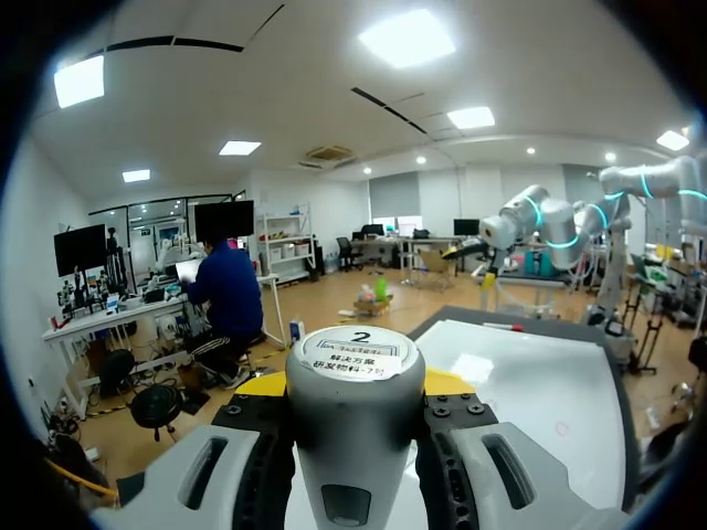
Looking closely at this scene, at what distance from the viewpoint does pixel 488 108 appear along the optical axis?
6.861ft

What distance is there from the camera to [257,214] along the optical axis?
4.496 metres

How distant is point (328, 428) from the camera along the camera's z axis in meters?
0.065

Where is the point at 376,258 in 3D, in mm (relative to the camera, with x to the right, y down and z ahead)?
(426, -377, 5947)

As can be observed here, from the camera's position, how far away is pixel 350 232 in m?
6.112

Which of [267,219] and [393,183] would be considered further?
[393,183]

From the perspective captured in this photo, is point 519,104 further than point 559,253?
Yes

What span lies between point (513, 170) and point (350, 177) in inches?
156.08

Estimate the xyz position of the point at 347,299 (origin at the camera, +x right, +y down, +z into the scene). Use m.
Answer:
(-0.186, 0.404, 3.615)

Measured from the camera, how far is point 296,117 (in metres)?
2.462

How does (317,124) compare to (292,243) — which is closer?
(317,124)

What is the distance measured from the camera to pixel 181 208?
413.5cm

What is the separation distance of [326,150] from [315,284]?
8.717ft

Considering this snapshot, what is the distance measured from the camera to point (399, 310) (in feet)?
10.000

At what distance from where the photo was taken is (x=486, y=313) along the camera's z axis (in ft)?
2.580

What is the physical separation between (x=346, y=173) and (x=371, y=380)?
586.7cm

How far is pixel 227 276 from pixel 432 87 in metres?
2.649

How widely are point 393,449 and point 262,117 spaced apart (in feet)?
10.662

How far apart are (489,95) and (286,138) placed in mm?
2951

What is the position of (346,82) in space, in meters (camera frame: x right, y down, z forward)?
(-0.133, -1.948, 1.783)

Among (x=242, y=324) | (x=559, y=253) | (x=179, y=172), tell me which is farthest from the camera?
(x=179, y=172)

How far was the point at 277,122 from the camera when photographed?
8.159 feet

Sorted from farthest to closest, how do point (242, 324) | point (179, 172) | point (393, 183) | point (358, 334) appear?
point (393, 183) → point (179, 172) → point (242, 324) → point (358, 334)
